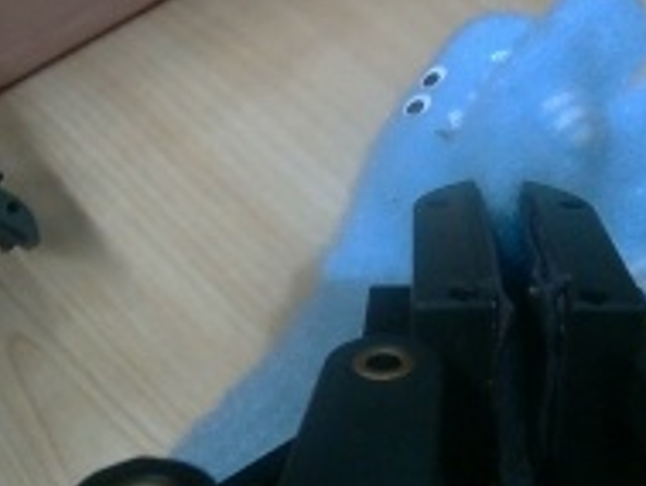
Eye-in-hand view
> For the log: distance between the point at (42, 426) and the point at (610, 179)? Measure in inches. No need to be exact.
7 inches
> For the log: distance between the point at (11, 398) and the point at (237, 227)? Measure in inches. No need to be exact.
3 inches
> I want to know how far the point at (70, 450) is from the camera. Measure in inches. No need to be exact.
I'd say 9 inches.
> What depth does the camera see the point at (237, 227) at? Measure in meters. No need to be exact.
Looks like 0.25 meters.
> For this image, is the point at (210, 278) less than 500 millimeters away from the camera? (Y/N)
Y
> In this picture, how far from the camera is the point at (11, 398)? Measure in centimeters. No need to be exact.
The point at (11, 398) sits about 23 centimeters away.
